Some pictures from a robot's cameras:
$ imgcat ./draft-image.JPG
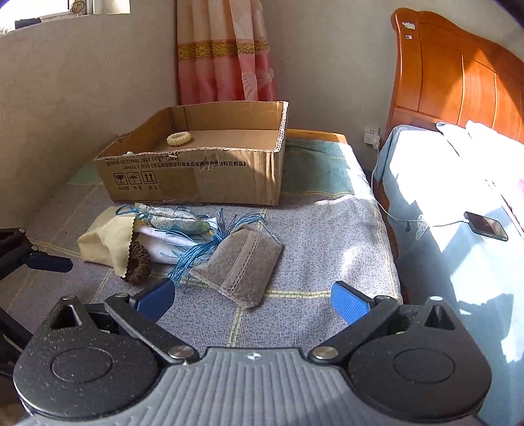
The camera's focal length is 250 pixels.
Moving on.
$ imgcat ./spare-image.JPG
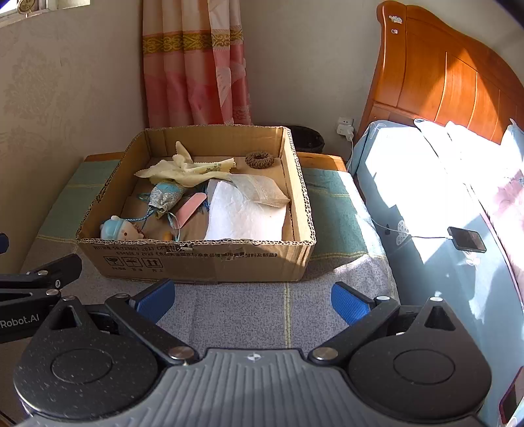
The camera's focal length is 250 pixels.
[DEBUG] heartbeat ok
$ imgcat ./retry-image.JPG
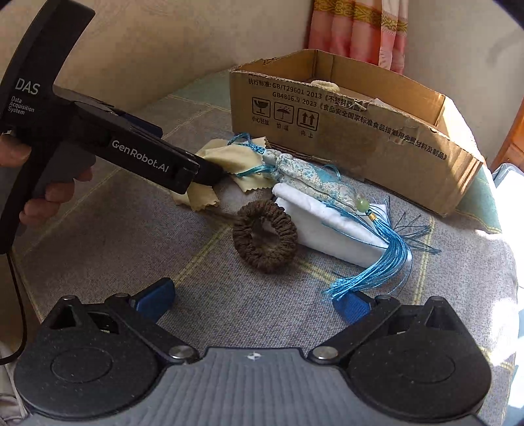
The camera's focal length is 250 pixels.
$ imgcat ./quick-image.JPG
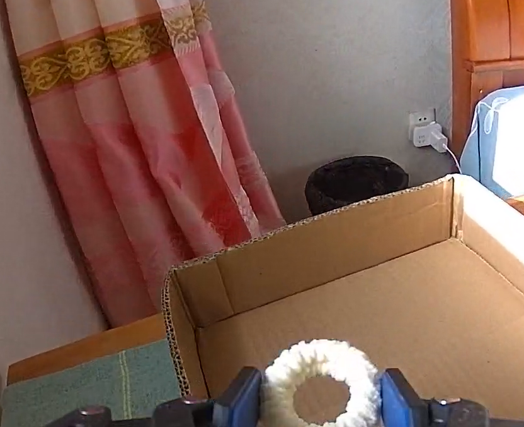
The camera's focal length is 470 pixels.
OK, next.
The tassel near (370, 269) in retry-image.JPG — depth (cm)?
12.9 cm

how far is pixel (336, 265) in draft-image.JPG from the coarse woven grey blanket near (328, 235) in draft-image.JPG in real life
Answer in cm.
4.1 cm

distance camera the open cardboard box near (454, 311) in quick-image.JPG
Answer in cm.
31.7 cm

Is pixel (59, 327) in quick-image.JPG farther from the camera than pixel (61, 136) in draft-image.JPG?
yes

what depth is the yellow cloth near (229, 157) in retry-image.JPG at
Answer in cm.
18.4 cm

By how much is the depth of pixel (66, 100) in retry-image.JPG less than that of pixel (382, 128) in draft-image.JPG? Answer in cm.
103.9 cm

